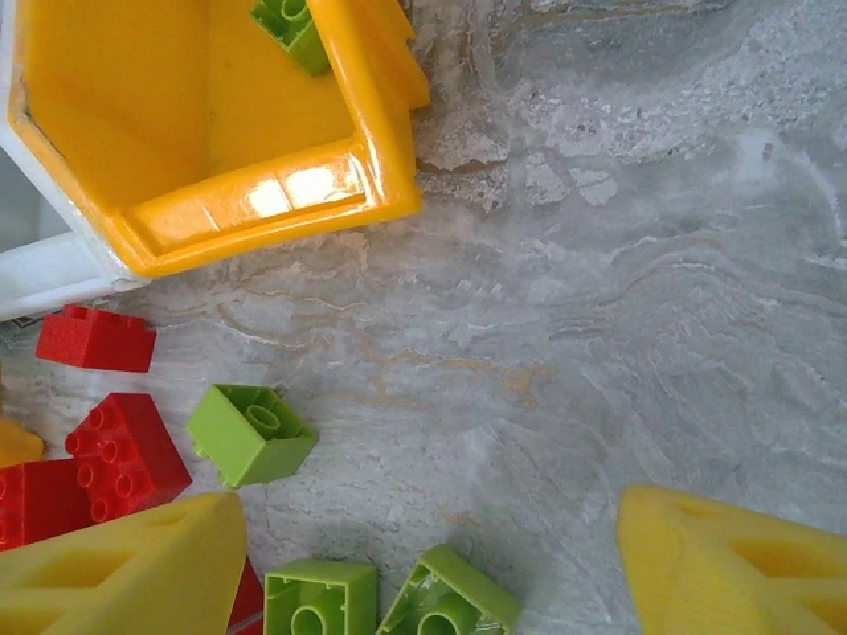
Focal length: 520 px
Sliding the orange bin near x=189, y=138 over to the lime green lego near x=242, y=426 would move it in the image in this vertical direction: down.
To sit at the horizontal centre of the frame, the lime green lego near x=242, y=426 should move right.
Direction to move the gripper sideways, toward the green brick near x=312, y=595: left.
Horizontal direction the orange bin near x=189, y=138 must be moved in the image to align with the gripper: right.
